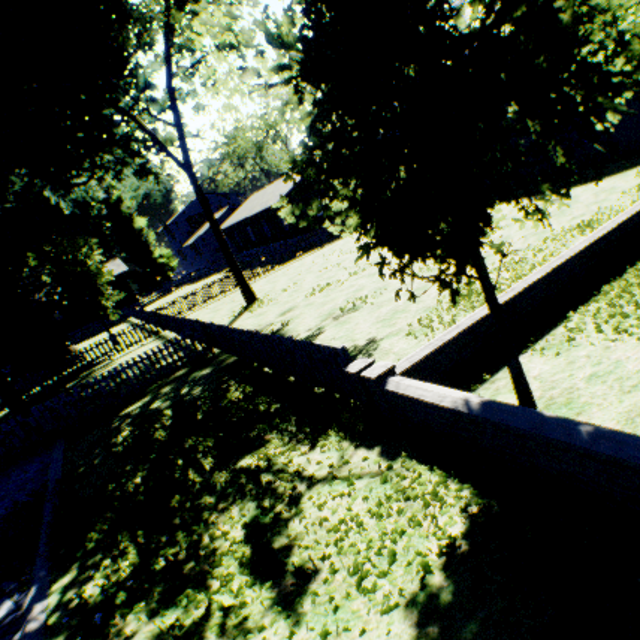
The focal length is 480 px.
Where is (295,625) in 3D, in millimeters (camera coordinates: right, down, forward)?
(-254, 3213, 4869)

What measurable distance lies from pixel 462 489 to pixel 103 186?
6522 centimetres

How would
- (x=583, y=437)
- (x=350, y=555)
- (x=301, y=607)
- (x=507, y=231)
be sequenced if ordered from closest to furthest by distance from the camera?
(x=583, y=437)
(x=301, y=607)
(x=350, y=555)
(x=507, y=231)

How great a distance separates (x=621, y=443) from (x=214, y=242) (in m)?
63.1

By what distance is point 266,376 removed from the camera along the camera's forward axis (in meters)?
13.3

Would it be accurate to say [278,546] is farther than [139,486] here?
No

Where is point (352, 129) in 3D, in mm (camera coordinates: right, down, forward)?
(413, -2298, 5967)

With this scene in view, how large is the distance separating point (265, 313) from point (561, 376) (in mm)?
16570

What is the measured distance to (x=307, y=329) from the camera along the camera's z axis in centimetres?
1624

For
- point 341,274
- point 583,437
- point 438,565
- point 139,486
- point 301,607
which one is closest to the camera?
point 583,437

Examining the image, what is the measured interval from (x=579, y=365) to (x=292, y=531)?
16.2 ft

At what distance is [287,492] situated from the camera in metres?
7.34

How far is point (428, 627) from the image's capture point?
13.6 feet

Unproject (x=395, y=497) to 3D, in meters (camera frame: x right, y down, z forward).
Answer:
(0.98, 2.30, 5.99)

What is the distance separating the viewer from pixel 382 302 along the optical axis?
606 inches

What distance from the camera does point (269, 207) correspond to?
43.7 metres

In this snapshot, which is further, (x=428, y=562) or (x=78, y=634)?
(x=78, y=634)

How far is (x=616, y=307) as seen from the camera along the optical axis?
821 centimetres

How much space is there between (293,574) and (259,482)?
2472 mm

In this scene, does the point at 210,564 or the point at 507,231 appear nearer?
the point at 210,564

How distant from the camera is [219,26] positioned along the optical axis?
5082 millimetres

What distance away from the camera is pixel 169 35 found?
21601 millimetres

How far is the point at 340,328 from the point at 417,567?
33.3ft
